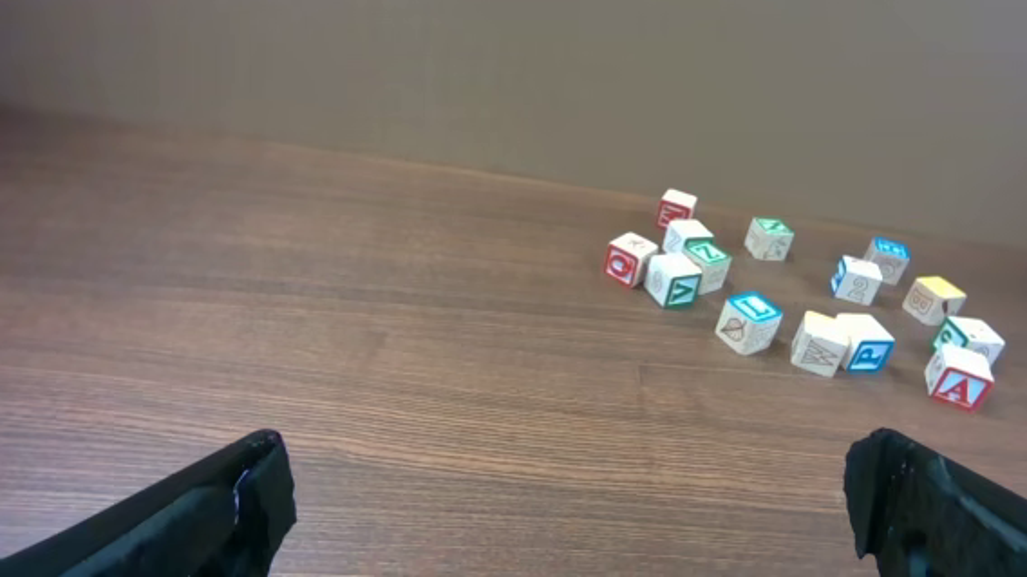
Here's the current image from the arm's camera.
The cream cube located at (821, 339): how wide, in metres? 0.033
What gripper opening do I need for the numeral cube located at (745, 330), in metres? 0.040
